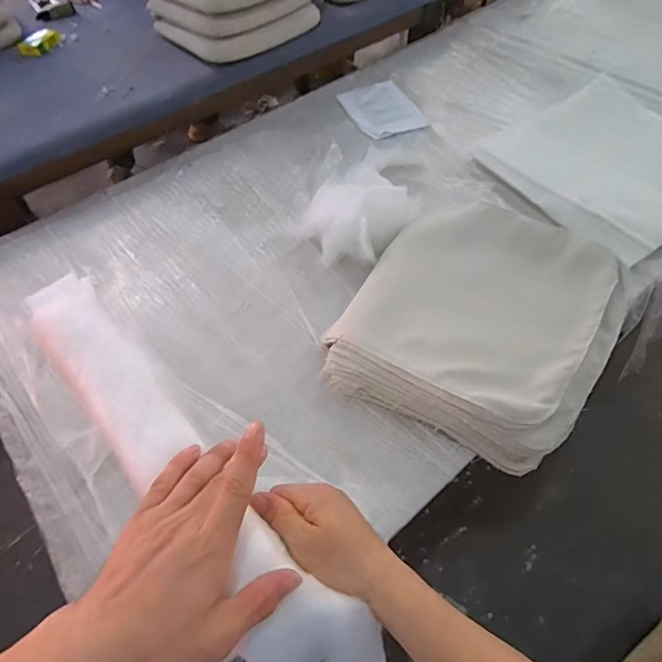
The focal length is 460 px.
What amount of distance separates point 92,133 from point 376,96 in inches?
34.66

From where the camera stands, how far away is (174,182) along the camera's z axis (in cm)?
134.5

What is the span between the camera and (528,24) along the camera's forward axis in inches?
68.89

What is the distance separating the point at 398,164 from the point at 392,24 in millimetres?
808

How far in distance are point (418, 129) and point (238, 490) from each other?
4.362 feet

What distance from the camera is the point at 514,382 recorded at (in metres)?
0.828

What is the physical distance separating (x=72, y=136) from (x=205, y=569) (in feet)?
4.536

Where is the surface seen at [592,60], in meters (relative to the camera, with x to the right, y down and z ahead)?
(0.907, -0.937, 1.605)

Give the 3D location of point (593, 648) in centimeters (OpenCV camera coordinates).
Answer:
(65.5, 79.1, 115.6)

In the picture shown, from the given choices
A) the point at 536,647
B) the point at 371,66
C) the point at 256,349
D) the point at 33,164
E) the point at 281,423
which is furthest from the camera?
the point at 371,66

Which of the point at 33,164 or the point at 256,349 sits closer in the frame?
the point at 256,349

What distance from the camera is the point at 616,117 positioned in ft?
4.303

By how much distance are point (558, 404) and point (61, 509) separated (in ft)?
2.912

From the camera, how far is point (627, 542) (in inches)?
51.43

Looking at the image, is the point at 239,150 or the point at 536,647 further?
the point at 239,150

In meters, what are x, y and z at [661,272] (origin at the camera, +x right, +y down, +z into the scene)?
(0.758, -0.134, 1.062)

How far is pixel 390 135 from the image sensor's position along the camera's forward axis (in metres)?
1.391

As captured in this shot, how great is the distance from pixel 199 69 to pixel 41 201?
3.925ft

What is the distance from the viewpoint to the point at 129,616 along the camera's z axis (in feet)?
0.948

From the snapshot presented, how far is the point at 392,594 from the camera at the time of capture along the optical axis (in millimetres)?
356

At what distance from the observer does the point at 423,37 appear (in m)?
1.745

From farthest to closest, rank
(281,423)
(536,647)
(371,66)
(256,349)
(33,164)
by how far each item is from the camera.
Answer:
(371,66), (33,164), (536,647), (256,349), (281,423)
